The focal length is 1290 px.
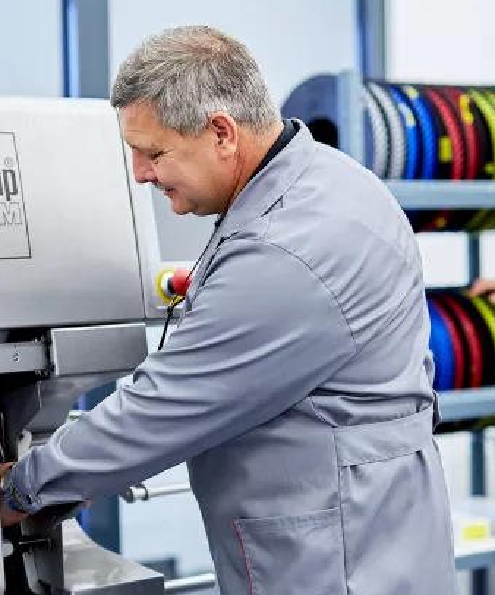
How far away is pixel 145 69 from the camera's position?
1.63 m

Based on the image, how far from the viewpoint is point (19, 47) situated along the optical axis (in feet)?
10.3

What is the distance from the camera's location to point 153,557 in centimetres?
342

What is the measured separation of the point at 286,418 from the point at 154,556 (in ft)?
6.14

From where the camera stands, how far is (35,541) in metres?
1.82

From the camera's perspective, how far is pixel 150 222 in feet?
6.16

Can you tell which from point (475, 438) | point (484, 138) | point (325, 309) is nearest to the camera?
point (325, 309)

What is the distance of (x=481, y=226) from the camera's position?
3.18 meters

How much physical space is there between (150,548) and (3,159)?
190 centimetres

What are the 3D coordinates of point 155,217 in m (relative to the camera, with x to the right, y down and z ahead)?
(-0.14, -0.13, 2.03)

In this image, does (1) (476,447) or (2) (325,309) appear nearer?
(2) (325,309)

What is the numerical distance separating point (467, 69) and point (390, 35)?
266 mm

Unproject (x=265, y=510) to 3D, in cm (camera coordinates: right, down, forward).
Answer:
(2, 27, 166)

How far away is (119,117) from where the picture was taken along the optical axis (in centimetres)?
178

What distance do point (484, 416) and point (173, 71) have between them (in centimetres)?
172

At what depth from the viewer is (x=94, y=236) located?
177 centimetres

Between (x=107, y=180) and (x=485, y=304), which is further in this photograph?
(x=485, y=304)

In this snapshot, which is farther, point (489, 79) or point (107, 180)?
point (489, 79)

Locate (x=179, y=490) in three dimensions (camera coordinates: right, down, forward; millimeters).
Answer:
(-126, 358, 2387)

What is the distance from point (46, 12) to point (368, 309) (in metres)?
1.81

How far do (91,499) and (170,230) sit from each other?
0.53 m

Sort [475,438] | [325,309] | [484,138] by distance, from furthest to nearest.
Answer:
[475,438] > [484,138] > [325,309]

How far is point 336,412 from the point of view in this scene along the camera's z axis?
1.65 metres
